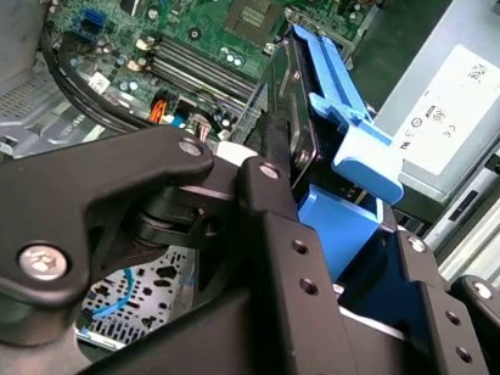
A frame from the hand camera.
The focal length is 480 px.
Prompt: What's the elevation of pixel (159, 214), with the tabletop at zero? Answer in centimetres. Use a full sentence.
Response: Pixel (159, 214) is 35.1 centimetres above the tabletop.

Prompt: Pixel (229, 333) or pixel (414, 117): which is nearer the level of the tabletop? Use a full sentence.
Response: Of pixel (229, 333) and pixel (414, 117), pixel (414, 117) is lower.

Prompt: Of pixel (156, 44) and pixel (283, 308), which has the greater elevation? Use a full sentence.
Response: Of pixel (156, 44) and pixel (283, 308), pixel (283, 308) is higher.

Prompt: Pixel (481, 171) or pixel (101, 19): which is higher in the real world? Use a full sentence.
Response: Of pixel (481, 171) and pixel (101, 19), pixel (481, 171) is higher.

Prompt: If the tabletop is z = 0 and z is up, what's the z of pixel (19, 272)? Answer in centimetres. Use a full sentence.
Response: Relative to the tabletop, the height of pixel (19, 272) is 38.7 centimetres.

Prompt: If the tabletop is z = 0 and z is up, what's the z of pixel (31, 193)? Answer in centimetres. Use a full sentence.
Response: Pixel (31, 193) is 37.1 centimetres above the tabletop.

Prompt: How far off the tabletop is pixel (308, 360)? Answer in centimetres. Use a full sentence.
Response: Relative to the tabletop, the height of pixel (308, 360) is 39.2 centimetres.

